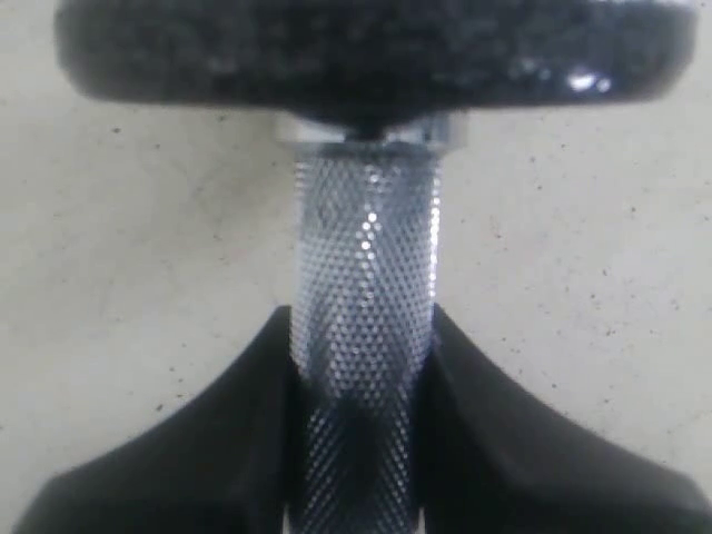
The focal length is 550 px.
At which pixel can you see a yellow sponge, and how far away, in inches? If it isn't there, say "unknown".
unknown

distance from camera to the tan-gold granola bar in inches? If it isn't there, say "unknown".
unknown

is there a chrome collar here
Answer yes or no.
yes

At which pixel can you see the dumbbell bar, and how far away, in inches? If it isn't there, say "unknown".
(363, 278), 3.4 inches

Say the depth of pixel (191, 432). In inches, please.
That's 2.8 inches.

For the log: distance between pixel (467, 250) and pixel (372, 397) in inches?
It's about 2.7 inches.

